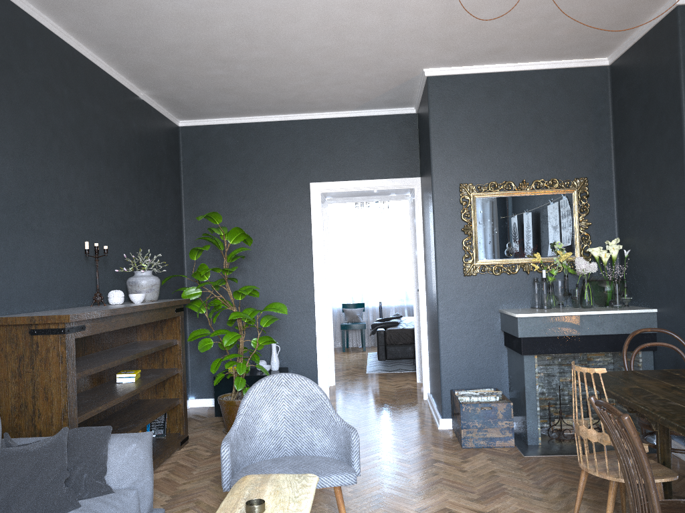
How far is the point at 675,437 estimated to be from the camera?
160 inches

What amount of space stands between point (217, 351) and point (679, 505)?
474 cm

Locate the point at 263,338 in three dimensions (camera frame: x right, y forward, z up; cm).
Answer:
(-67, 499, -61)

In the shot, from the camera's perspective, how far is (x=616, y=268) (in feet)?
14.9

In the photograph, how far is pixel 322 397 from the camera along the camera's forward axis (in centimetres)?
300

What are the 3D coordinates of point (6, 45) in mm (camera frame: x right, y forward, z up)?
(-1873, 3304, 1229)

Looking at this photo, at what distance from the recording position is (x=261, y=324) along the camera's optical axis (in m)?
5.14

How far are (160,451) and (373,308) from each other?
6615 mm

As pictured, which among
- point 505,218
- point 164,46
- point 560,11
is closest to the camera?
point 560,11

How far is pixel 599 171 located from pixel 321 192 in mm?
2651

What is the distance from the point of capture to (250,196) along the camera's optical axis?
6.20 meters

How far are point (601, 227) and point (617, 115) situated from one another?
91 cm

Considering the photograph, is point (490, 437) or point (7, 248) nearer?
point (7, 248)

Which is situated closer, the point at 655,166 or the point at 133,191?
the point at 655,166

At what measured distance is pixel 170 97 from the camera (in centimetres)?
543

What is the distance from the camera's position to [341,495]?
2.85 m

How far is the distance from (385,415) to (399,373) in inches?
90.9

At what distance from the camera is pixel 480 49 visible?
4.56 meters

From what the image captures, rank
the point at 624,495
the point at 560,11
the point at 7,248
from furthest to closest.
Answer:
the point at 560,11 > the point at 7,248 > the point at 624,495

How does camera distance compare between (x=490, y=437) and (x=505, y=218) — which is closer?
(x=490, y=437)

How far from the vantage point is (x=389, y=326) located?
8.17 metres

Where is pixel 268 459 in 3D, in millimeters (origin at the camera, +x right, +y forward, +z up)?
(-365, 2930, -959)

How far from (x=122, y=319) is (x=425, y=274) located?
3161 millimetres
